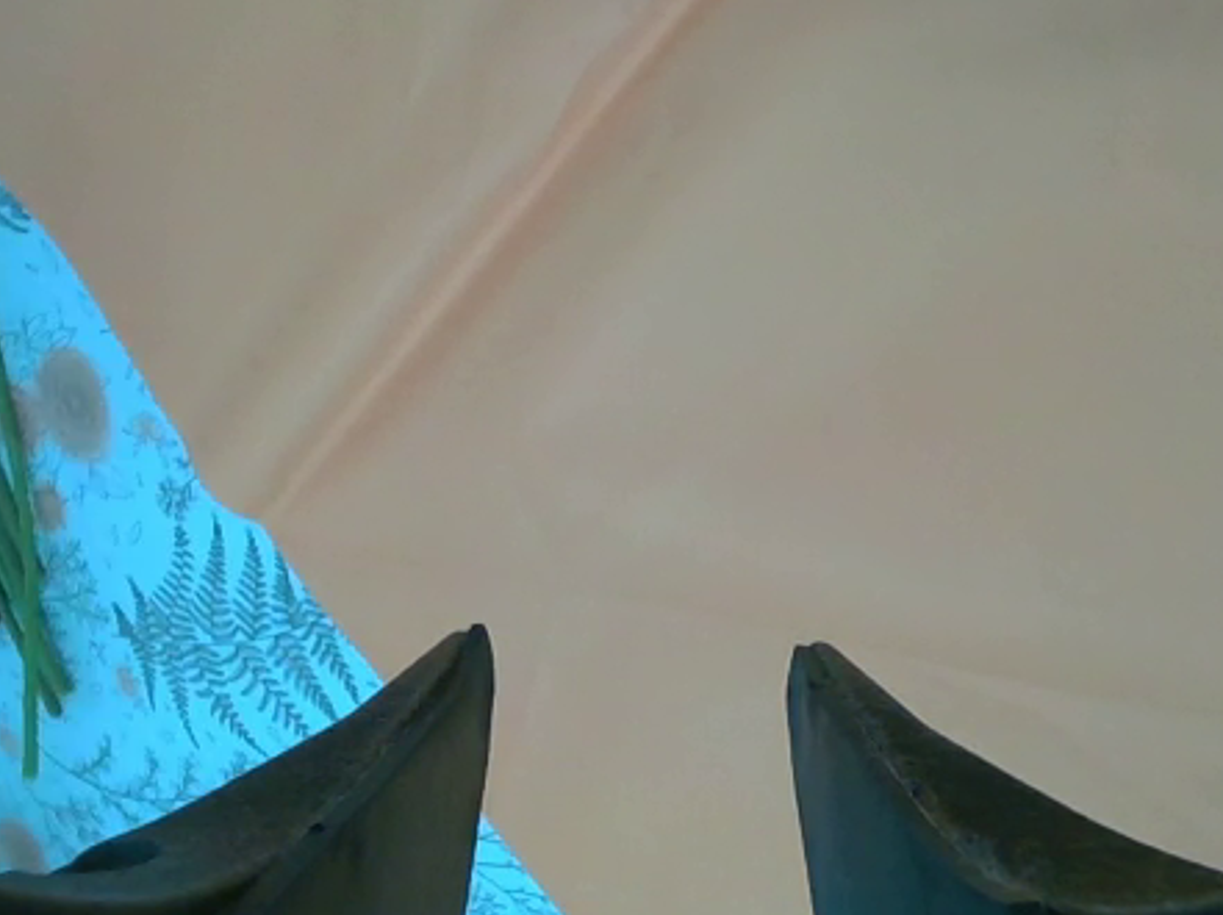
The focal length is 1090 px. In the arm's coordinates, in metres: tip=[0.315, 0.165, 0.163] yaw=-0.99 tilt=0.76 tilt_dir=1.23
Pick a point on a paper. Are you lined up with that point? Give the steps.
Paper: at (972, 273)
Spot straight below the gripper: (939, 451)
Offset right in the image: about 0.005 m
Offset up in the image: about 0.044 m
Image right, in the arm's axes = (cos(yaw), sin(yaw)) = (cos(-0.99), sin(-0.99)) = (0.549, -0.836)
Image up, in the arm's axes = (-sin(yaw), cos(yaw)) = (0.836, 0.549)
Move = offset right * image right + offset up * image up = 0.005 * (0.549, -0.836) + 0.044 * (0.836, 0.549) = (0.040, 0.020) m
New position = tip + move = (0.315, 0.165) + (0.040, 0.020) = (0.355, 0.185) m
Length of the move = sqrt(0.040^2 + 0.020^2) = 0.045 m
Lined up (within 0.02 m)? 0.045 >= 0.02, so no
